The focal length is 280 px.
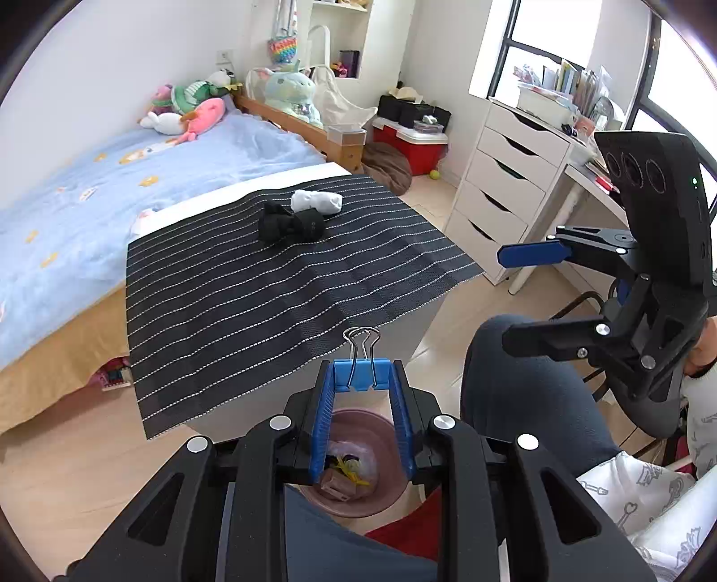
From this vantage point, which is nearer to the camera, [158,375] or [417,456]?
[417,456]

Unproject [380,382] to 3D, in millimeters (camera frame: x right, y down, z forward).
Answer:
(9, 36, 123)

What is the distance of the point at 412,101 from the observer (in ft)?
4.527

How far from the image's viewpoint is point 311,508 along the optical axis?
0.220m

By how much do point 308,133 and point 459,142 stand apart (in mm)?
1273

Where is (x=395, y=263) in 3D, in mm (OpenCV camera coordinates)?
(41, -48, 333)

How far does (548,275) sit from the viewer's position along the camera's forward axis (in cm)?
123.1

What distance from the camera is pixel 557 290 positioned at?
1.162 metres

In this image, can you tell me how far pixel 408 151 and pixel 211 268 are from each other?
150.1 centimetres

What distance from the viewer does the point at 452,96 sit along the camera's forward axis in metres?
1.311

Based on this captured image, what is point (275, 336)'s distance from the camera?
24.7cm

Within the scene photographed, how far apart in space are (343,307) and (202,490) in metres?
0.233

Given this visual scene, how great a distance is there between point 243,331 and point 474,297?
3.161 ft

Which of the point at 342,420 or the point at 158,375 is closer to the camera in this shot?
the point at 158,375

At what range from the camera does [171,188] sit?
499 millimetres

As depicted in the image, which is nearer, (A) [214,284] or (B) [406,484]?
(A) [214,284]

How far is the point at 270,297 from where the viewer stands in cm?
27.5

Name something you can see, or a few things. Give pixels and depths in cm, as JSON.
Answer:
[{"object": "blue metal binder clip", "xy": [361, 373], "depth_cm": 12.2}]
